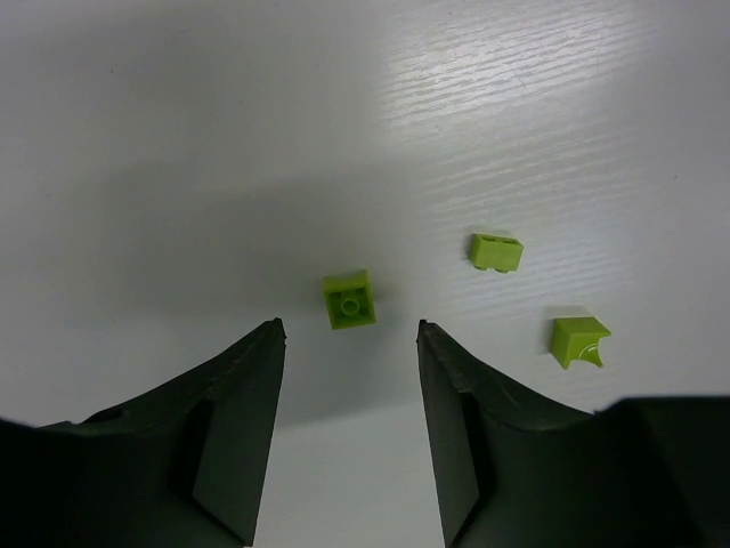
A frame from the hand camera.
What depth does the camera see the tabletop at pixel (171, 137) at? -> Approximately 143 millimetres.
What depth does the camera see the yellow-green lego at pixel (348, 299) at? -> Approximately 155 millimetres.
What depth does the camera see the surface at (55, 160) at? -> Approximately 143 millimetres.
